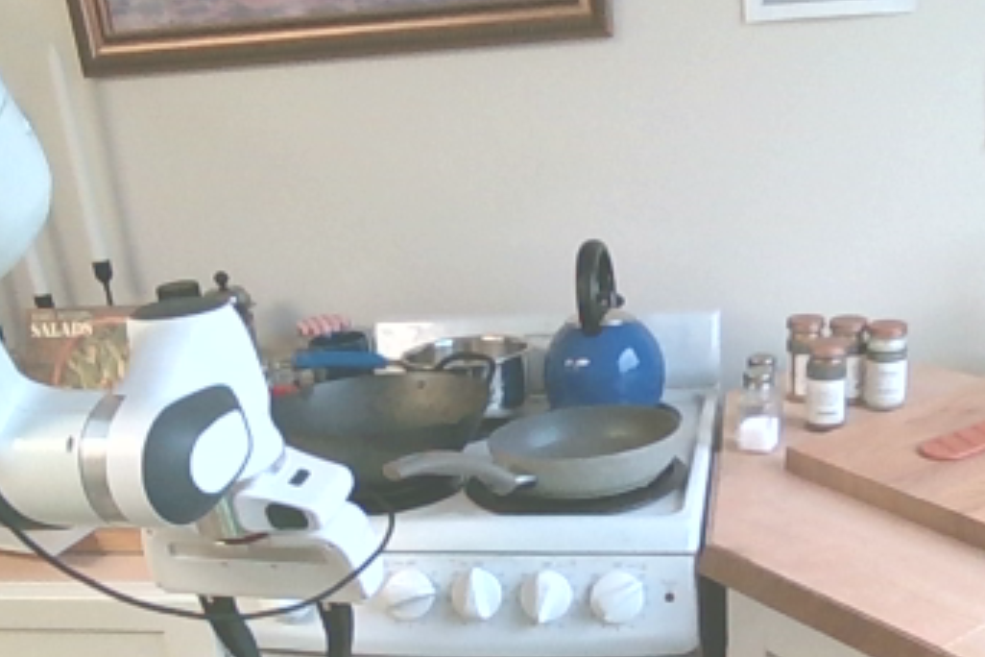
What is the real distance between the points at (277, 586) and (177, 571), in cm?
9.3
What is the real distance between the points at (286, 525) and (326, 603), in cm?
9.6
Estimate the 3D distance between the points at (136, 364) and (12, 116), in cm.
21.4
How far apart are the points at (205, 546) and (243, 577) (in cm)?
3.9
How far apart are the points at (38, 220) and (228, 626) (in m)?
0.449
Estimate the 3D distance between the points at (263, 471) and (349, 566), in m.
0.099
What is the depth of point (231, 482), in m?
0.784
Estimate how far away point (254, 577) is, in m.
0.920
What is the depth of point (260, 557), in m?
0.906
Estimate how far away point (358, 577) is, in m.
0.887
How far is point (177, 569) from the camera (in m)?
0.939
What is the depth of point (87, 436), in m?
0.739
